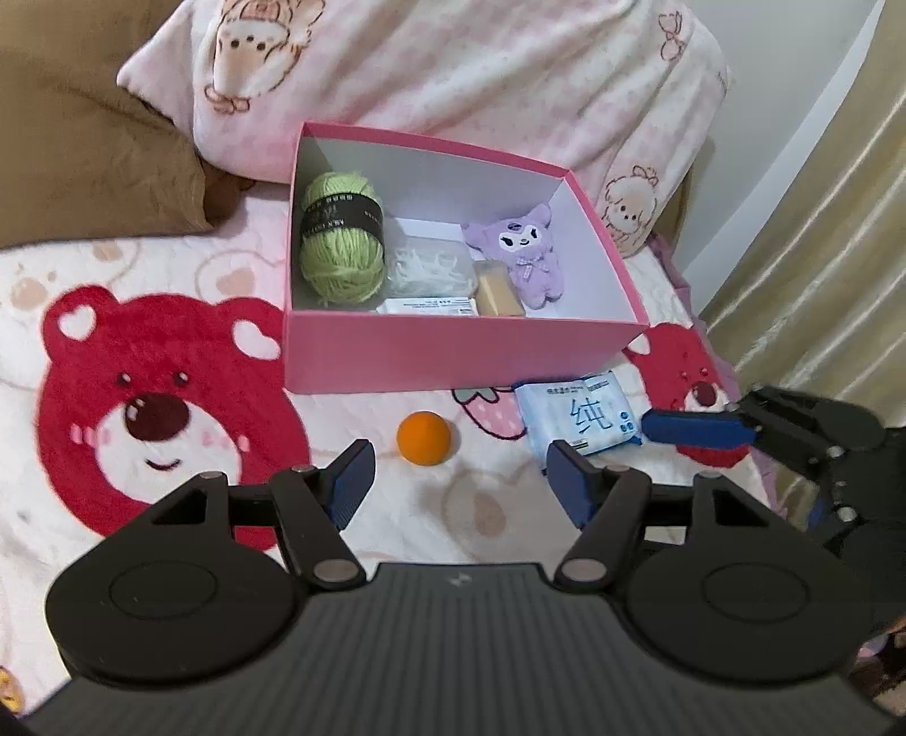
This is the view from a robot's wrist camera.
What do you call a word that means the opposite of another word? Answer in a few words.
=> An antonym
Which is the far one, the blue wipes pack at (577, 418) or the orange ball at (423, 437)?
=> blue wipes pack
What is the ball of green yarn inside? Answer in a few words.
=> An open pink box
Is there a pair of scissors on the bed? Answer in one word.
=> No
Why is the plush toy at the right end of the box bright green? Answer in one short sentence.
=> The plush toy is purple, not bright green.
